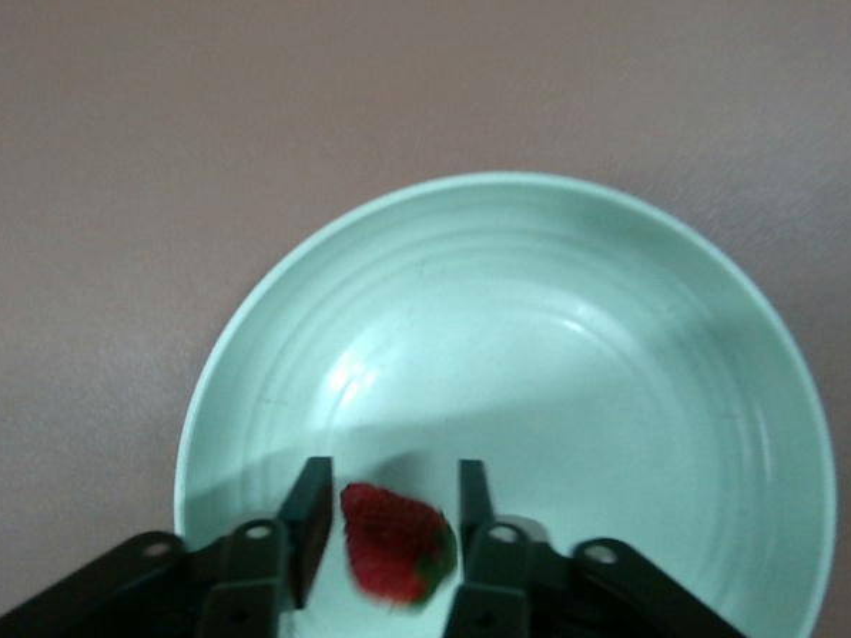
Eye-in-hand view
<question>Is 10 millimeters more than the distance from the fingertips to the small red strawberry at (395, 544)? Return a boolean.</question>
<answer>false</answer>
